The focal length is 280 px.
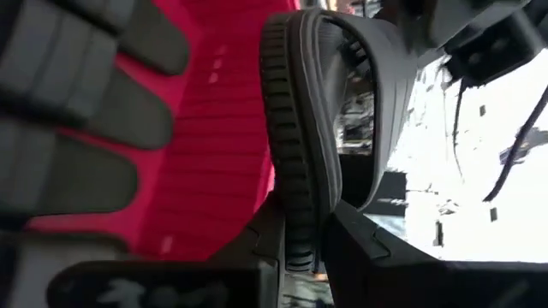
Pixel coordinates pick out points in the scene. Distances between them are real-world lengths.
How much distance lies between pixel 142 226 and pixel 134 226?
11 mm

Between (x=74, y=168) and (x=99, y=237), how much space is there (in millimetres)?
89

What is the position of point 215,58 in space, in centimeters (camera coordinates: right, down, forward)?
(-10.7, -17.4, 49.5)

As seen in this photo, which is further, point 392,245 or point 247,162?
point 247,162

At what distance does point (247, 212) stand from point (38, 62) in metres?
0.27

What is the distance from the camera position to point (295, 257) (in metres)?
0.09

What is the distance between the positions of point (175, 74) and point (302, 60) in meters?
0.43

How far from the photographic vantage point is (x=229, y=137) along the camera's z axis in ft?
1.39

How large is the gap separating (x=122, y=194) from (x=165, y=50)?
23.7cm

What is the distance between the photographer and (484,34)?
0.24 m

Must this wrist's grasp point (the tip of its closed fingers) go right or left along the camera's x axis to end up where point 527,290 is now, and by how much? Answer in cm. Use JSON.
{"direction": "right", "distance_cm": 2.1}

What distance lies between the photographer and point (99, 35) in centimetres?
30.4

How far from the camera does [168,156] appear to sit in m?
0.45

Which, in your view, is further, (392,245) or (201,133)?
(201,133)

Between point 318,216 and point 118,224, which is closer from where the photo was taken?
point 318,216

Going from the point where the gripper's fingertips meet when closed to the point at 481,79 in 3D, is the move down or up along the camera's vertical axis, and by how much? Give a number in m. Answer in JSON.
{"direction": "up", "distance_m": 0.085}

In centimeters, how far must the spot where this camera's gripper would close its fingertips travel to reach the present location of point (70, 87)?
29.0

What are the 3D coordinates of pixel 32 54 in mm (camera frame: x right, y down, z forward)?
(-225, -93, 253)

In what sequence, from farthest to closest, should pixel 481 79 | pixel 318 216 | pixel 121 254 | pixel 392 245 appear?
pixel 121 254
pixel 481 79
pixel 318 216
pixel 392 245

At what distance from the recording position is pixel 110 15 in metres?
0.32

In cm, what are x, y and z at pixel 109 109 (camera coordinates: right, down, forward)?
(-21.3, -5.8, 35.2)

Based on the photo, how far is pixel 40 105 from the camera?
264 mm

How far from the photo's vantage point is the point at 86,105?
293 mm

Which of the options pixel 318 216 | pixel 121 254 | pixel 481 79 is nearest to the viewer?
pixel 318 216

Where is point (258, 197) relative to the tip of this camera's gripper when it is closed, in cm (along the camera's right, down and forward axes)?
(-3.3, 3.9, 26.5)

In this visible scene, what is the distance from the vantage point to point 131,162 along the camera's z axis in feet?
1.29

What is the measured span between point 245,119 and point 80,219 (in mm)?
255
